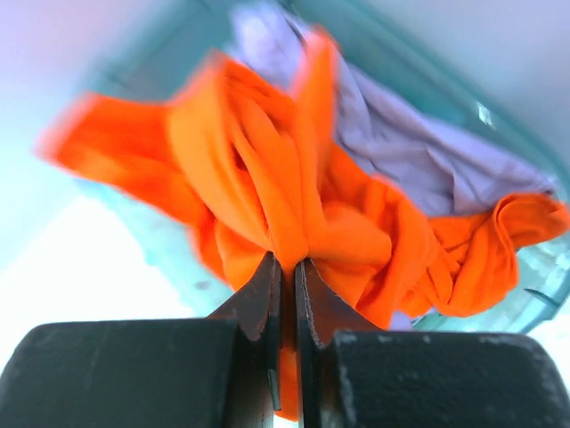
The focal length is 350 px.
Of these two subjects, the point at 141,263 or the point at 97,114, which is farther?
the point at 141,263

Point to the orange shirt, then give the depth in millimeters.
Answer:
(268, 178), 129 millimeters

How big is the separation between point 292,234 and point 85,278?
0.320 metres

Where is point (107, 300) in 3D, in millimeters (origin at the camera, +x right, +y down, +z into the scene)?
(-186, 82, 349)

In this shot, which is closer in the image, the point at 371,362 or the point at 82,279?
the point at 371,362

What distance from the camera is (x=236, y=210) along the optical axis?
13.9 cm

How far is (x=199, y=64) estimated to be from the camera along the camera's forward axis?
1.059 feet

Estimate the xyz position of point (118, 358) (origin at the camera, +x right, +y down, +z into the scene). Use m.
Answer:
(-0.016, 0.013, 0.032)

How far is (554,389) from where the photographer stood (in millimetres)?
30

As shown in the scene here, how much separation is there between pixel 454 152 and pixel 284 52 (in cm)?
16.7

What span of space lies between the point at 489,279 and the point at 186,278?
0.859 ft

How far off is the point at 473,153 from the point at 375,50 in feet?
0.364

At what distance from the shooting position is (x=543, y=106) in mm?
225

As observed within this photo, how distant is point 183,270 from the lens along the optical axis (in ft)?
1.125

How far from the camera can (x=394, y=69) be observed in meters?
0.273

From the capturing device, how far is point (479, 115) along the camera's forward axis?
246mm

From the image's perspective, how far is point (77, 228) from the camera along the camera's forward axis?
36.7 cm

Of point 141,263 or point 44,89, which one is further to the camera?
point 141,263

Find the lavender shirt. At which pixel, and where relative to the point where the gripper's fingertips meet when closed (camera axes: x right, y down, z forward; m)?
[419, 152], offset (0.104, -0.072, 0.133)
